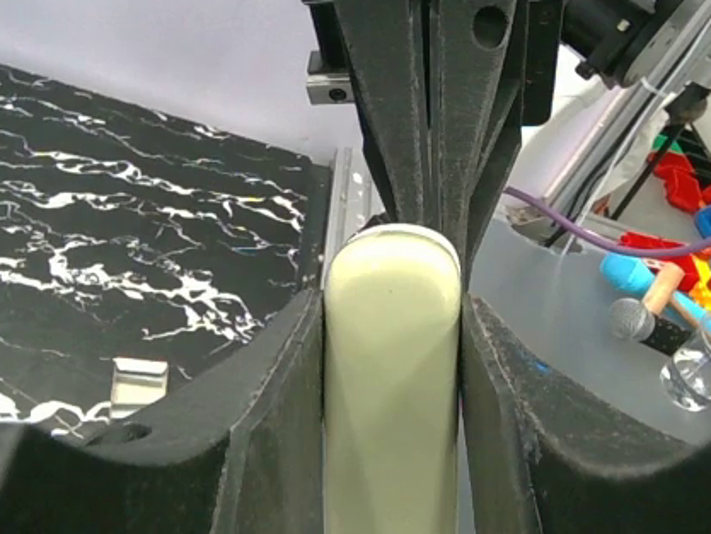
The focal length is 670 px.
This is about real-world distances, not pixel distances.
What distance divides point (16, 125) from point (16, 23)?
13.7cm

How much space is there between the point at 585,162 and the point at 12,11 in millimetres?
679

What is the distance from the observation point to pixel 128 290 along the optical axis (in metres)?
0.605

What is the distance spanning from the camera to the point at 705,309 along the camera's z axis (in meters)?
0.813

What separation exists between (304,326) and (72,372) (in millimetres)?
473

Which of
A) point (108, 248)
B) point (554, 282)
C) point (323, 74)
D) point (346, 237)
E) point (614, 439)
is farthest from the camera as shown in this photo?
point (554, 282)

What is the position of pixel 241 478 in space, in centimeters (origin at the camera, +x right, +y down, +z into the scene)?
(-1.2, 2.2, 7.2)

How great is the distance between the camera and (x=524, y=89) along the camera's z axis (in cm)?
19.5

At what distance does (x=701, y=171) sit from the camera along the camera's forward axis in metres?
2.866

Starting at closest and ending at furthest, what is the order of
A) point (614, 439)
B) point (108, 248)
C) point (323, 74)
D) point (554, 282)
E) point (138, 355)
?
1. point (614, 439)
2. point (323, 74)
3. point (138, 355)
4. point (108, 248)
5. point (554, 282)

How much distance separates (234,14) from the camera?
28.20 inches

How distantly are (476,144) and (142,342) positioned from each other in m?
0.475

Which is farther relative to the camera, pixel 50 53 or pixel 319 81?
pixel 50 53

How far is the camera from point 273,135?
82.4 centimetres

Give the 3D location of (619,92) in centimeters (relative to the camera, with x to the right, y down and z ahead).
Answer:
(31.0, -20.4, 75.4)

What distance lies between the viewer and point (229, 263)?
66.6 centimetres

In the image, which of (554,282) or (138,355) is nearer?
(138,355)

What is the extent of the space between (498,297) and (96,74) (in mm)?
530

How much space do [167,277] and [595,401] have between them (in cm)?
58.0

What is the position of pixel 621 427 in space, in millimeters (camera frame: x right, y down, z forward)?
(30, 18, 75)

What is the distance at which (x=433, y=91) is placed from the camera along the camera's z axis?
6.16 inches

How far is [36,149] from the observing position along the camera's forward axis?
677 millimetres

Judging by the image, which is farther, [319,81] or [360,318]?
[319,81]
